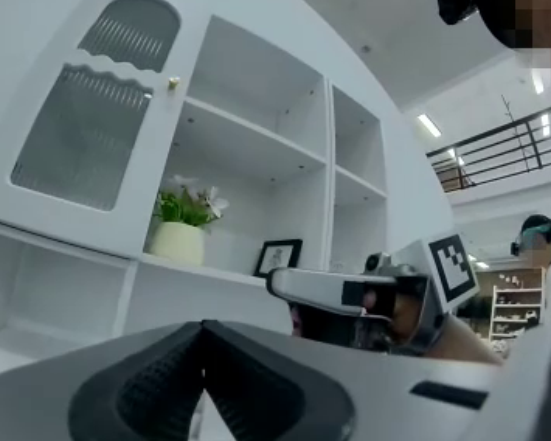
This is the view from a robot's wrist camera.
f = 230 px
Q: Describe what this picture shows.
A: A tilted view past dark gripper fingers shows a white cabinet with a ribbed-glass door, a pale pot of white flowers and a small black-framed picture on its shelves, and a hand holding a device with a black-and-white square marker.
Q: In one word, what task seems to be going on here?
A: Demonstration
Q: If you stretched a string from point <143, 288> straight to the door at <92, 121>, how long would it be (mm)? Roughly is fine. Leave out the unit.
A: 427
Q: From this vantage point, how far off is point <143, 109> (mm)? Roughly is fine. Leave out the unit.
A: 335
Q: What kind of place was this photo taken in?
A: It is a large, bright indoor space with a high ceiling, strip lights and a railed upper level.
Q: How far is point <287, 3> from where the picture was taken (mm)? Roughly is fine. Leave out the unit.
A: 1145
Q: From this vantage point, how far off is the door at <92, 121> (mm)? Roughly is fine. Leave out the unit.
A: 284
